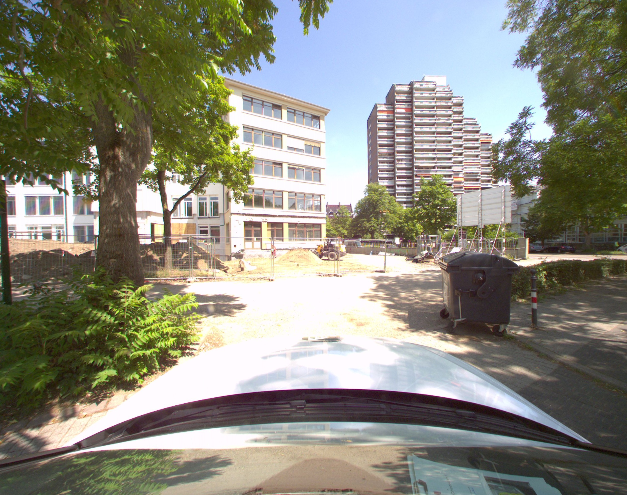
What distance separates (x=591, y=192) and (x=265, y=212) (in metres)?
27.3

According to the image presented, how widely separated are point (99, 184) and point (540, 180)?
11.3 m

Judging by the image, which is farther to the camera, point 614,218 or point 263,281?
point 614,218

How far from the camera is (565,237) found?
43.0 metres

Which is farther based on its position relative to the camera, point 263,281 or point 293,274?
point 293,274

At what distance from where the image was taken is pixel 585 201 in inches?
381

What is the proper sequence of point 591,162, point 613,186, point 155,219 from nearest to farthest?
point 591,162 < point 613,186 < point 155,219

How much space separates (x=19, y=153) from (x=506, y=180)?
1075 cm

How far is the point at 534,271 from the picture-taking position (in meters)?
6.71

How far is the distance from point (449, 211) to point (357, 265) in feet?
61.3

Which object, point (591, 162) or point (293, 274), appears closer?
point (591, 162)

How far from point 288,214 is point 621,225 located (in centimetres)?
4981

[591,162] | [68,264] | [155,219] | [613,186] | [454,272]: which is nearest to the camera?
[454,272]

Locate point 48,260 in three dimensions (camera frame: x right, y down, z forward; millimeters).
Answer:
(-12409, 674, 10817)

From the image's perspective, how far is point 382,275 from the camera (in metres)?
12.7

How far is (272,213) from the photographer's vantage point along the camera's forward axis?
30485mm

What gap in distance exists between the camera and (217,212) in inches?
1600

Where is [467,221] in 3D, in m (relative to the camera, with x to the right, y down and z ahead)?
(15.98, -2.59, 25.11)

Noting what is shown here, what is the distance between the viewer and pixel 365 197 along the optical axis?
41305 millimetres

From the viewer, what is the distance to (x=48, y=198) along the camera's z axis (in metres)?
33.4

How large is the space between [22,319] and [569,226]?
54.0m

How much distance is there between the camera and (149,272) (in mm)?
11118

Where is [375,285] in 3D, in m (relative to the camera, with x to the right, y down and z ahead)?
(2.34, 1.57, 9.58)
